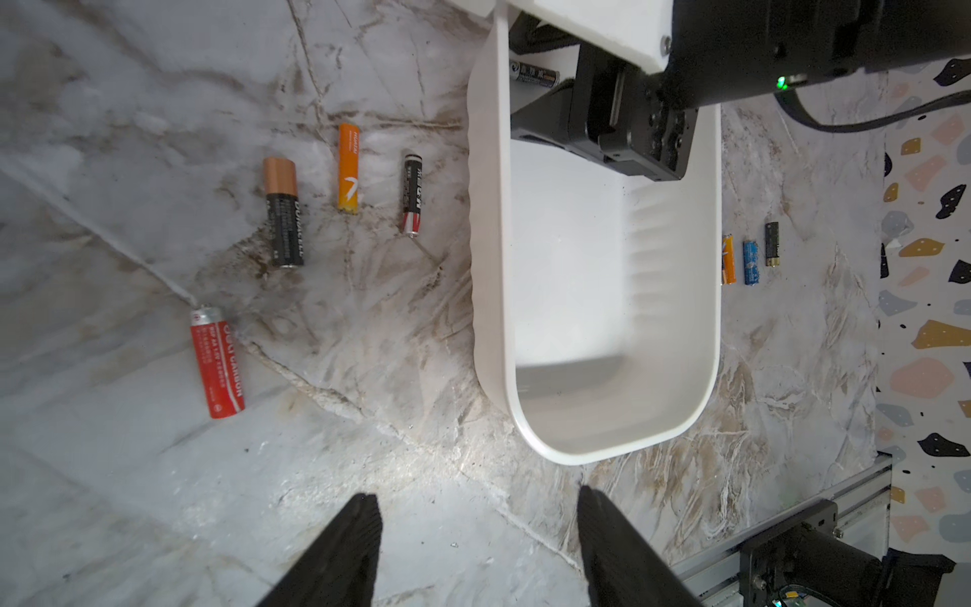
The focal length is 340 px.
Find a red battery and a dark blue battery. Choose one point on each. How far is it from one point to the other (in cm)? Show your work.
Red battery: at (210, 330), depth: about 15.4 cm
Dark blue battery: at (750, 249), depth: about 34.3 cm
Gap in the image plane: about 40.0 cm
Depth gap = 34.3 - 15.4 = 18.9 cm
Distance = sqrt(gap in the image plane^2 + depth gap^2) = sqrt(40.0^2 + 18.9^2) = 44.2 cm
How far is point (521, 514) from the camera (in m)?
0.241
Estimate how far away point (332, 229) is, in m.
0.185
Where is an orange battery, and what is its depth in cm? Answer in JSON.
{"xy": [349, 131], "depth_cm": 17.8}
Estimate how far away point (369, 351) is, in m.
0.194
